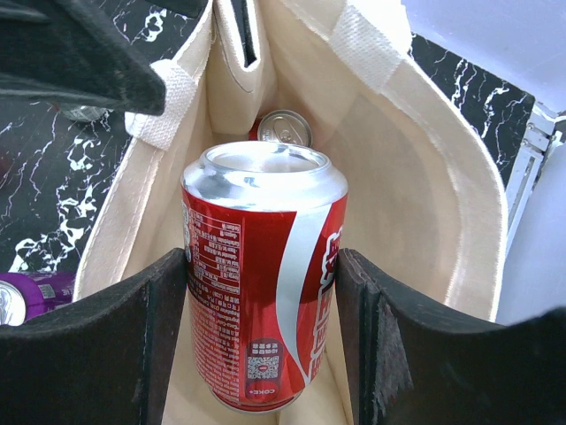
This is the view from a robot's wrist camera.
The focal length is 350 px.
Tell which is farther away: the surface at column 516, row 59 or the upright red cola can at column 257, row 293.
surface at column 516, row 59
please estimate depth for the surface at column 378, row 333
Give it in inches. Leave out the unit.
3.6
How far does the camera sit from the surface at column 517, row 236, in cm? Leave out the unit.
50.3
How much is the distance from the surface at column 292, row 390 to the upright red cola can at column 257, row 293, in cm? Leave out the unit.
5.8
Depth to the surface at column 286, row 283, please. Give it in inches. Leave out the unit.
4.9
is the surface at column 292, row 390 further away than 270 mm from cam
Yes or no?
no
